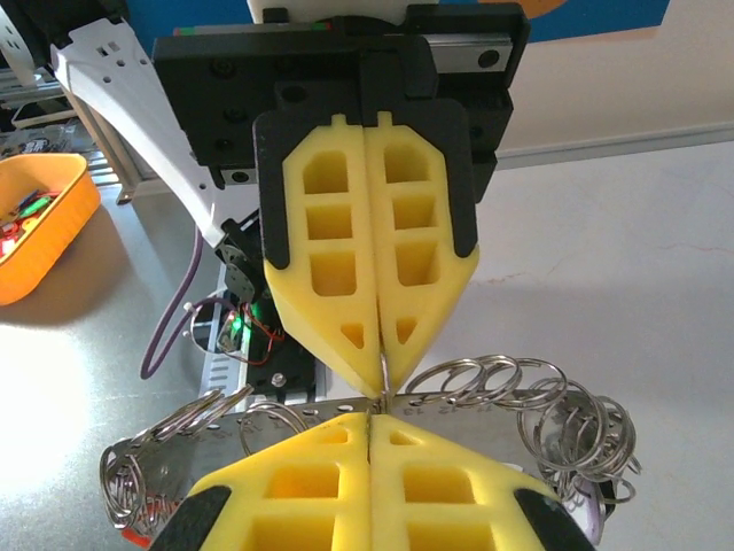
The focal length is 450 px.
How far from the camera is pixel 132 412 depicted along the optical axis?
17.54 inches

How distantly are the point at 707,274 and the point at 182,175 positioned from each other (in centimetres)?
54.5

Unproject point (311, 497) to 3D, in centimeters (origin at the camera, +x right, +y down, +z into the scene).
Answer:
(-0.9, 3.6, 7.3)

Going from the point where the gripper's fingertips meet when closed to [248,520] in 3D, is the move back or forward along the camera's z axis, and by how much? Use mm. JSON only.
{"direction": "back", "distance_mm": 37}

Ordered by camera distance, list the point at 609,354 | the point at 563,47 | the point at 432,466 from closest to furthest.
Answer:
the point at 432,466 < the point at 609,354 < the point at 563,47

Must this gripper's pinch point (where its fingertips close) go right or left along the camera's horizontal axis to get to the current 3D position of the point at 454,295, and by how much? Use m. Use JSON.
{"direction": "right", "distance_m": 0.020}

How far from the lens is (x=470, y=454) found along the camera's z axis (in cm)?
7.4

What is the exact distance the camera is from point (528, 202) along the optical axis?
59.1 cm

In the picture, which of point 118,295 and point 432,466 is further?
point 118,295

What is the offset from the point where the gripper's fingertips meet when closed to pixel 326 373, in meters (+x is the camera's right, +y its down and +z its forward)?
(-0.040, 0.065, 0.360)

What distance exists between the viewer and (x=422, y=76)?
0.362ft

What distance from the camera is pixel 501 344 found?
456 millimetres

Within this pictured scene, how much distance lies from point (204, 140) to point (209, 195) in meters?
0.259

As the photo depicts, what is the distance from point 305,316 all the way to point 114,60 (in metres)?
0.370

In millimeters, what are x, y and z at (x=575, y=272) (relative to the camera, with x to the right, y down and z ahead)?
(238, -3, 508)

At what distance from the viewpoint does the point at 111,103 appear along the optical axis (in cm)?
36.1

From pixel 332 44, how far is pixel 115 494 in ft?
0.464

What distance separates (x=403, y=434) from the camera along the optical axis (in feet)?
0.268

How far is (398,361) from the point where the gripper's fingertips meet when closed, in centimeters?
1.7

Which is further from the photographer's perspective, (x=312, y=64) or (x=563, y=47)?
(x=563, y=47)

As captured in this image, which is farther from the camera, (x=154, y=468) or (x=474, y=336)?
(x=474, y=336)

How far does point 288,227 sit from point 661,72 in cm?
78.2

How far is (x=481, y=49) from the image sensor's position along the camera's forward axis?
0.125 m

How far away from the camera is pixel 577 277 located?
503 millimetres

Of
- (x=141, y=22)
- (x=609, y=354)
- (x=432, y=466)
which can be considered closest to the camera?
(x=432, y=466)

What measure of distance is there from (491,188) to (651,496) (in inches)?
15.70

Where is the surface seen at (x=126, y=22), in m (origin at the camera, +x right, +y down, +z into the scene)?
(-0.202, -0.214, 0.378)
